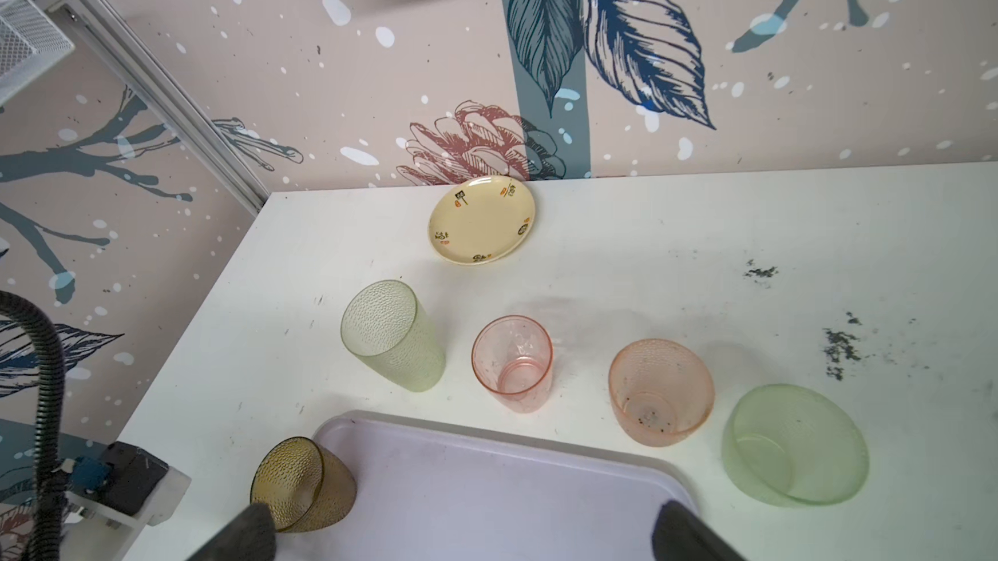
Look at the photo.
- sideways and up-down end effector shift to the tray at x=487, y=545: right: 1.9 cm; down: 24.4 cm
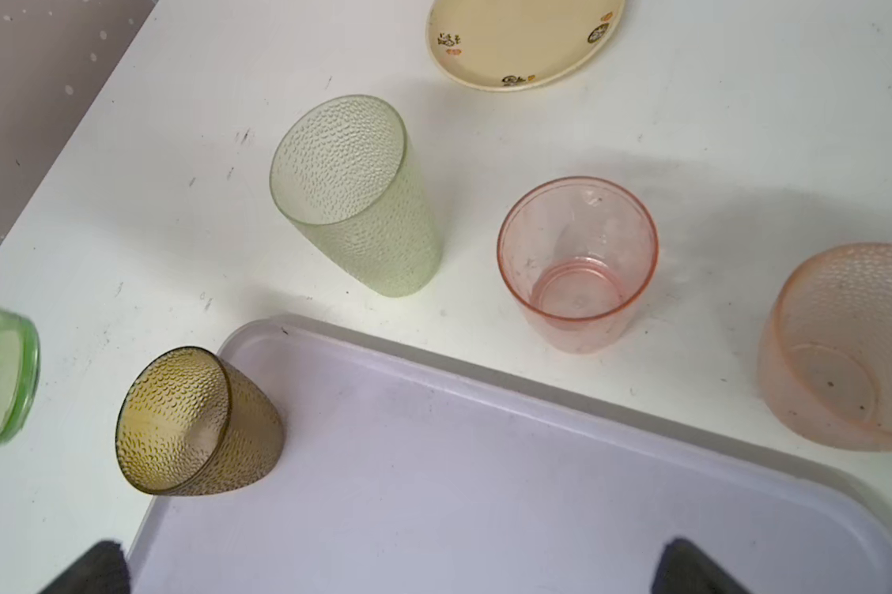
- sideways and up-down end effector shift to the tray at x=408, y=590: right: 0.8 cm; down: 18.6 cm
